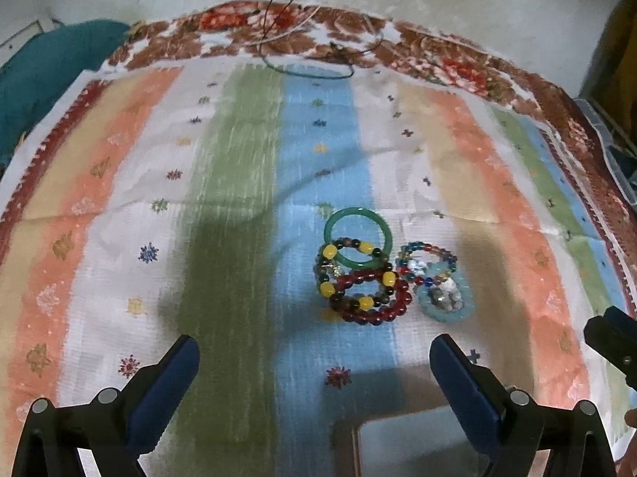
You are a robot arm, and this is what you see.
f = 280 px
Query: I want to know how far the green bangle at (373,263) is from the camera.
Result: 28.9 cm
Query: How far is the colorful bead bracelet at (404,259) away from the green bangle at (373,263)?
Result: 3.7 cm
